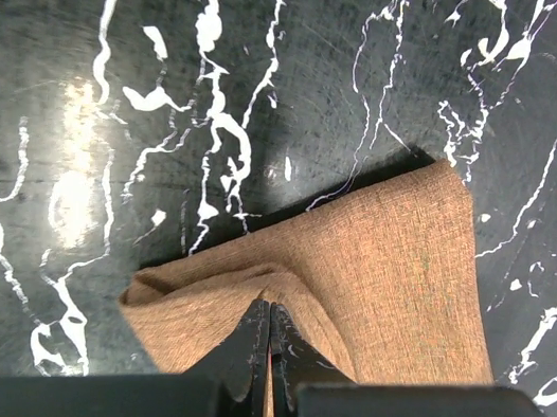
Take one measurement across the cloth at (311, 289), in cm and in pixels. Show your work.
Physical size ≈ 15.9 cm
Edges: (122, 311), (474, 271)
Size in pixels = sqrt((474 - 122)^2 + (311 - 271)^2) = 354 px
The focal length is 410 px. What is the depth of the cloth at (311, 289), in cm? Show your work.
Depth = focal length * physical size / size in pixels = 410 * 15.9 / 354 = 18.4 cm
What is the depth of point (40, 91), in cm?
15.1
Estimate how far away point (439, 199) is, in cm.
17.6
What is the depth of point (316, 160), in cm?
17.8
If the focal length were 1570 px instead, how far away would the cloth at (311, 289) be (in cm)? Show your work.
Depth = focal length * physical size / size in pixels = 1570 * 15.9 / 354 = 70.5 cm
